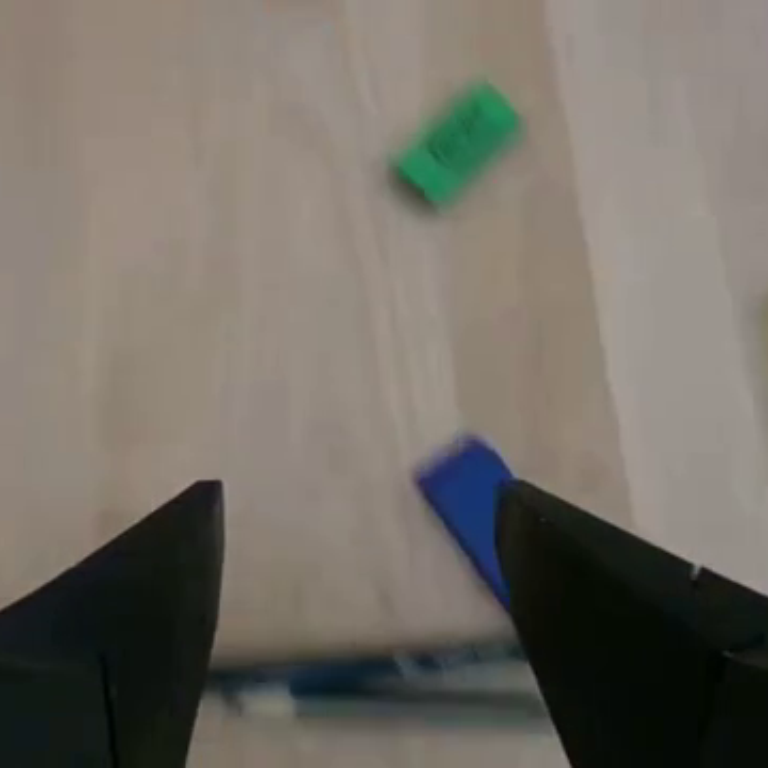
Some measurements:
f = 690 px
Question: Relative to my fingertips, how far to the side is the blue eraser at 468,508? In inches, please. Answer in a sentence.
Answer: The TCP must translate sideways to align with the blue eraser at 468,508, by 1.4 in to the right.

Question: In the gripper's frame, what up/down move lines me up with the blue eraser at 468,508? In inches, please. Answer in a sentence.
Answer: For the arm to point straight at the blue eraser at 468,508, its up/down shift in the gripper's frame is 1.3 in down.

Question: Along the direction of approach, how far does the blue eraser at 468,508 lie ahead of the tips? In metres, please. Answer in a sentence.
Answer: The remaining forward travel before the fingers are even with the blue eraser at 468,508 is 0.057 m.

